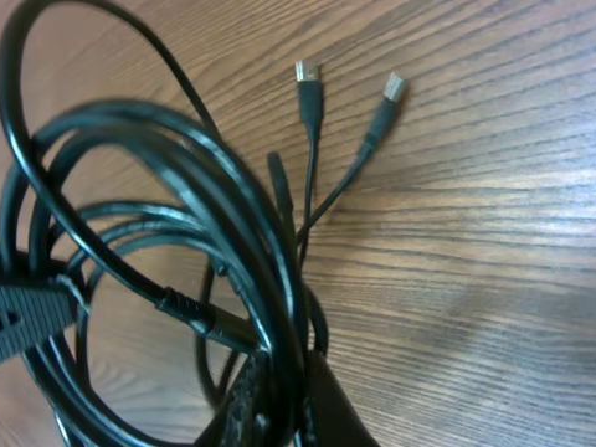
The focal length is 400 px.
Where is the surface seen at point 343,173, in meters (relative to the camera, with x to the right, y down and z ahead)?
(0.028, -0.031, 0.251)

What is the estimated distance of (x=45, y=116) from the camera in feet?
1.834

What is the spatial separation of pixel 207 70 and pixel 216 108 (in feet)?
0.118

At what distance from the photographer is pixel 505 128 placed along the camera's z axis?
19.3cm

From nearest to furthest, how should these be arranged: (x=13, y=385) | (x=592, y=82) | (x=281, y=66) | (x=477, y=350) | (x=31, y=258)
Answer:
(x=31, y=258), (x=592, y=82), (x=477, y=350), (x=281, y=66), (x=13, y=385)

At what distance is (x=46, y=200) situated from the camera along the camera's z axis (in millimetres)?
108

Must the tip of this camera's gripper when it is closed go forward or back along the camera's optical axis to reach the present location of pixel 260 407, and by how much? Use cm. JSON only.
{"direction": "back", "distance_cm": 2.8}

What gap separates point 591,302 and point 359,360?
0.412 ft

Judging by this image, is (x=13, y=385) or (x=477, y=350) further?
(x=13, y=385)

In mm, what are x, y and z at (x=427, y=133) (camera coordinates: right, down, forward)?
(70, -49, 217)

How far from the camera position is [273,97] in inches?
11.31

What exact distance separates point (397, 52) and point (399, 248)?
0.366ft

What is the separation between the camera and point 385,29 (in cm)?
23.3

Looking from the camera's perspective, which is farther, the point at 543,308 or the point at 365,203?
the point at 365,203

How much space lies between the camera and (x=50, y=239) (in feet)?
0.405

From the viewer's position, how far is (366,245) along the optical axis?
241mm

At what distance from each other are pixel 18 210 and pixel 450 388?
0.682 ft

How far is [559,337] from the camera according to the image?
0.590 ft

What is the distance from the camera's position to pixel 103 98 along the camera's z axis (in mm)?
450

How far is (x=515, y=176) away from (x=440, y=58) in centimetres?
7.4

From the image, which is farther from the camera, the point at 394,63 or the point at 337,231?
the point at 337,231

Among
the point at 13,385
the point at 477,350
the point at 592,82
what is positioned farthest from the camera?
the point at 13,385

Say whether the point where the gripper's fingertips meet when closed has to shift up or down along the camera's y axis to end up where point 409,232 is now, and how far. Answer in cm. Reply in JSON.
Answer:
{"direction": "up", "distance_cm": 2.9}

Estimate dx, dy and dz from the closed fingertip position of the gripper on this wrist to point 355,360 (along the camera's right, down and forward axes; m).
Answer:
(0.035, 0.050, 0.152)

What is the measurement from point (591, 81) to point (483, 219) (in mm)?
74

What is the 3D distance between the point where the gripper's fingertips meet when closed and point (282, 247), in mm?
29

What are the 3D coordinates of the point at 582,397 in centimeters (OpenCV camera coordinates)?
(12.4, 7.6, 17.4)
